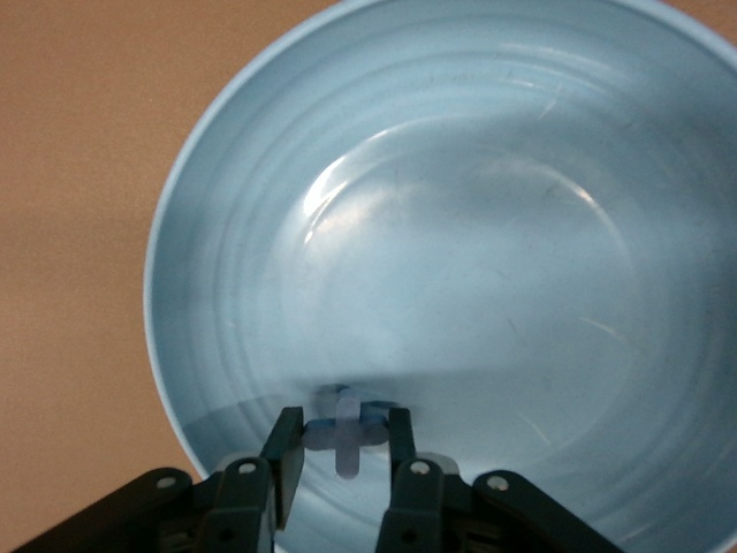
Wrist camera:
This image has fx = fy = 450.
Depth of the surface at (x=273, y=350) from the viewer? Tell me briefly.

The camera is separated from the surface at (x=273, y=350) by 6.4 in.

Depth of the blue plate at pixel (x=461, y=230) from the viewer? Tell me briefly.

The camera is separated from the blue plate at pixel (x=461, y=230) by 5.7 in.

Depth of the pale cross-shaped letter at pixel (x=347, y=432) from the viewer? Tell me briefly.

The camera is separated from the pale cross-shaped letter at pixel (x=347, y=432) by 5.9 in.

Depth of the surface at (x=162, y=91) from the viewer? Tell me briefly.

The camera is separated from the surface at (x=162, y=91) by 6.0 in.

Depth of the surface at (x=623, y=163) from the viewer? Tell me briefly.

The camera is separated from the surface at (x=623, y=163) by 5.1 in.

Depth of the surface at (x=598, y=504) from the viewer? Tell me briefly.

The camera is separated from the surface at (x=598, y=504) by 6.0 in.

